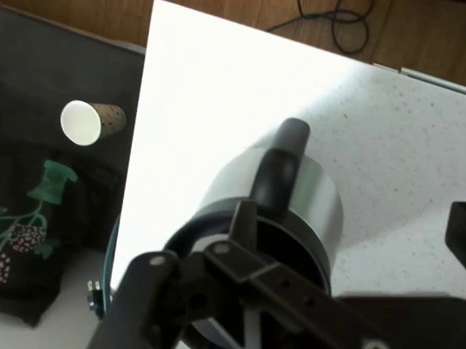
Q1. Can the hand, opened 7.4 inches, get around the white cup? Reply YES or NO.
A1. YES.

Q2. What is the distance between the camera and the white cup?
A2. About 28.5 inches.

